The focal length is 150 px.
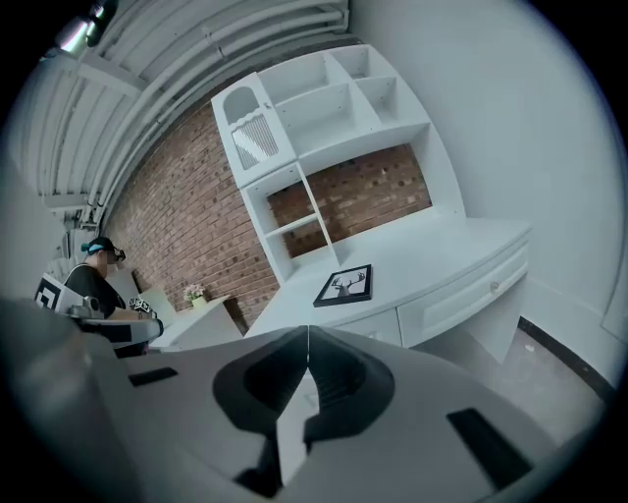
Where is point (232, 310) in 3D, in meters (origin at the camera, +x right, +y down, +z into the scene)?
(-0.659, 0.474, 1.110)

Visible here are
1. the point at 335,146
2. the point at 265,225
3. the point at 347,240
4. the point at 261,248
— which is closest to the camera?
the point at 335,146

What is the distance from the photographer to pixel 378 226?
2.643ft

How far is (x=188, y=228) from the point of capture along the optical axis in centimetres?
100.6

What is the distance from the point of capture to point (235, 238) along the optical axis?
985 millimetres

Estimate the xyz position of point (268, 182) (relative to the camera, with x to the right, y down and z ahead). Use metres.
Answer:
(-0.200, -0.338, 0.641)

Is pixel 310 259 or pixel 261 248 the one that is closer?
pixel 310 259

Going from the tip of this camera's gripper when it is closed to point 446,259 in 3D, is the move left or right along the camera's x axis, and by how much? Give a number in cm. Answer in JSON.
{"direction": "right", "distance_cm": 37.4}

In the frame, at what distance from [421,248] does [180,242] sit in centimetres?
164.6

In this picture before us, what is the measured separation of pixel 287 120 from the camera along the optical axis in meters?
0.64

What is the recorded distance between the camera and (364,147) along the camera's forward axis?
2.116ft

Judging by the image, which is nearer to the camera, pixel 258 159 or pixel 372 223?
pixel 258 159

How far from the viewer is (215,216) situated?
966 millimetres

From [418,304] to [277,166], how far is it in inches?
26.66

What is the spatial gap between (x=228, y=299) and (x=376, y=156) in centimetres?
150.1

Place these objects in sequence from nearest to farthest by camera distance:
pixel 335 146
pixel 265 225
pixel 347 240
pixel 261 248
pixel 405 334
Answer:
pixel 405 334, pixel 335 146, pixel 265 225, pixel 347 240, pixel 261 248

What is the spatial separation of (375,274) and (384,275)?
0.03m

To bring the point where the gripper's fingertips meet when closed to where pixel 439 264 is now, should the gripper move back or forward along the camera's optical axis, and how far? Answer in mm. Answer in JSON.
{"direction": "forward", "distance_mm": 210}

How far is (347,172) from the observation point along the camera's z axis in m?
0.84

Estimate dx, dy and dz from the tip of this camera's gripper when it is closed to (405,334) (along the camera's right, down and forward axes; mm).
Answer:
(233, 139, 186)

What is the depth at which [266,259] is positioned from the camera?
99.7 centimetres

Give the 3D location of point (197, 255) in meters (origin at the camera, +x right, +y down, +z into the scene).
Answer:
(-0.932, 0.014, 1.047)

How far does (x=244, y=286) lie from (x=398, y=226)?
3.685 ft

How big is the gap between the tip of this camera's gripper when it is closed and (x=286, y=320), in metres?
0.30

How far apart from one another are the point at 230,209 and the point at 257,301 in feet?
2.30

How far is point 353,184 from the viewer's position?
0.85 meters

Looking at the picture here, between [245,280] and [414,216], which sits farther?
[245,280]
